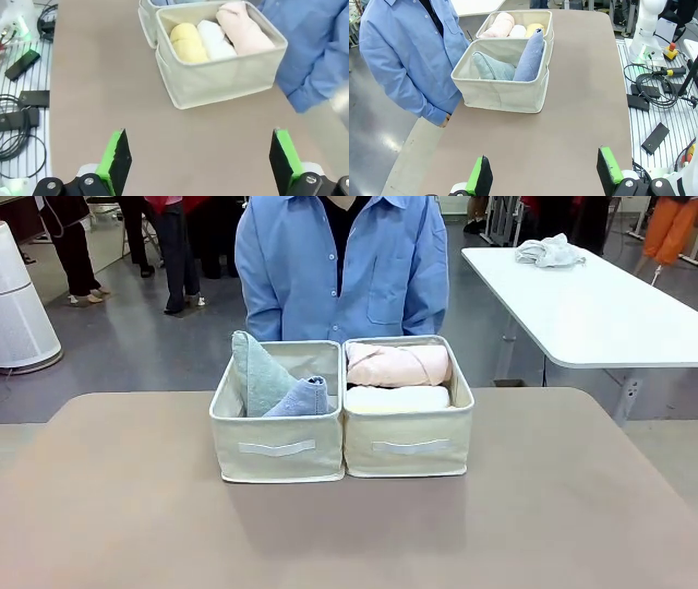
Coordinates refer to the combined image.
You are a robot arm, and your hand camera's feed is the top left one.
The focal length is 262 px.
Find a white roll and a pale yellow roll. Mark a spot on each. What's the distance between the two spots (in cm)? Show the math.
White roll: pixel (215, 39), depth ≈ 68.9 cm
Pale yellow roll: pixel (188, 42), depth ≈ 67.1 cm
Offset in the image plane ≈ 7.1 cm
Depth offset = 68.9 - 67.1 = 1.8 cm
Distance = √(offset in the image plane² + depth offset²) = √(7.1² + 1.8²) = 7.3 cm
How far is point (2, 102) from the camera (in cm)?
69.4
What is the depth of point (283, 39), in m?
0.622
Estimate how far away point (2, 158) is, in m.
0.568
